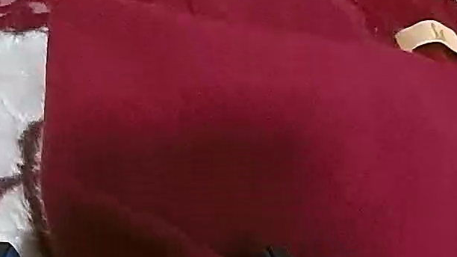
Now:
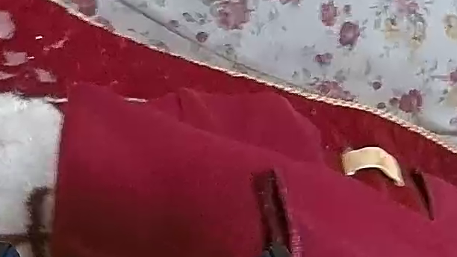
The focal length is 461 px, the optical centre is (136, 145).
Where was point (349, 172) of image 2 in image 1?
[406, 49]
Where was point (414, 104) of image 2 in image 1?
out of view
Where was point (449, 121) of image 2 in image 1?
out of view
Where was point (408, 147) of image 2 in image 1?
out of view
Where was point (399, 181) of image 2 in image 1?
out of view
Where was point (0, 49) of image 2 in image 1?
out of view
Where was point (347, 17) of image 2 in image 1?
out of view
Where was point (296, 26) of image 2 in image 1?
out of view
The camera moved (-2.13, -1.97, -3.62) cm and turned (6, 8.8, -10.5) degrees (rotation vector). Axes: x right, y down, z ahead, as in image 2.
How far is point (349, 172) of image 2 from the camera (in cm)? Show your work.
Same point in image 1: (406, 49)
Lens distortion: too large to triangulate
Depth by eye ~ 27.5 cm
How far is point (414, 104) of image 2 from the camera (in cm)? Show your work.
Same point in image 1: out of view, so can't triangulate
Depth by eye ~ 35.8 cm
